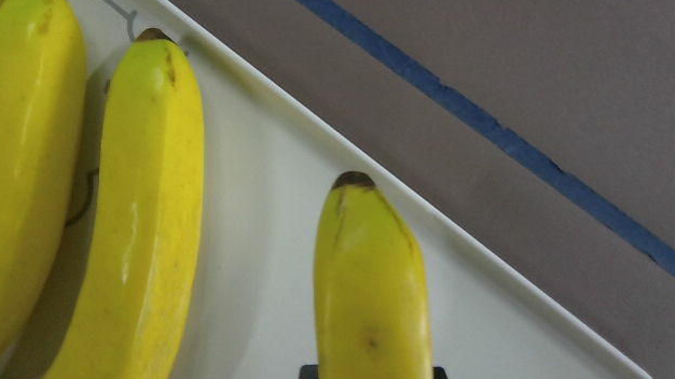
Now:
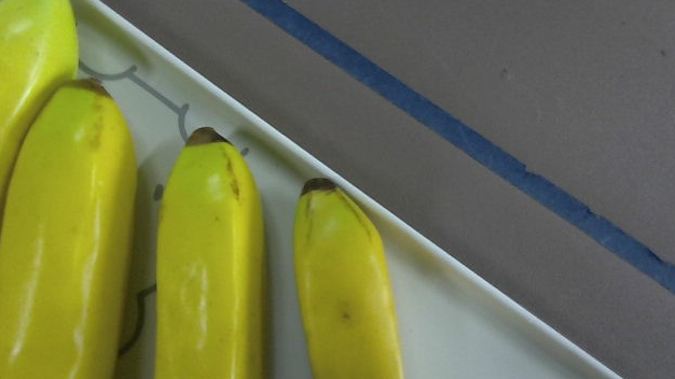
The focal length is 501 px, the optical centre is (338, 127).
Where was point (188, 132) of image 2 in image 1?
[135, 35]
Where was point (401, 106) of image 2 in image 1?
[329, 21]
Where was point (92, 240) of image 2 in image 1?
[38, 111]
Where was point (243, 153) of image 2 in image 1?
[185, 53]
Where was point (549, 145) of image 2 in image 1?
[462, 62]
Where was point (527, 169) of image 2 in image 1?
[441, 82]
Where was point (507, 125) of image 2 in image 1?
[425, 42]
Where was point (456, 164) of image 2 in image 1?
[376, 74]
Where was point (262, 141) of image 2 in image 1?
[201, 46]
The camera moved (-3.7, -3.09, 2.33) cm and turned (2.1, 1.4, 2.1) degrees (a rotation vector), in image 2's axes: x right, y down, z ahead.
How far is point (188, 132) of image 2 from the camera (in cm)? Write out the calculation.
In image 1: (135, 35)
Lens distortion: small
Without the rotation = (135, 35) rotated by (-2.1, -1.4, -2.1) degrees = (119, 61)
Disparity in y = 61 - 132 = -71 px
Pixels from centre = 61 - 127 = -66 px
Depth = (focal length * move down - pixels from centre * move ahead) / disparity = (501 * (-3.09) - (-66) * 2.33) / (-71) = (-1548.09 - (-153.78)) / (-71) = -1394.31 / (-71) = 19.6 cm
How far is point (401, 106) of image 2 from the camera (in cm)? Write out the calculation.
In image 1: (329, 21)
Lens distortion: small
Without the rotation = (329, 21) rotated by (-2.1, -1.4, -2.1) degrees = (313, 41)
Disparity in x = 313 - 401 = -88 px
Pixels from centre = 313 - 338 = -25 px
Depth = (focal length * move right - pixels from centre * move ahead) / disparity = (501 * (-3.7) - (-25) * 2.33) / (-88) = (-1853.7 - (-58.25)) / (-88) = -1795.45 / (-88) = 20.4 cm
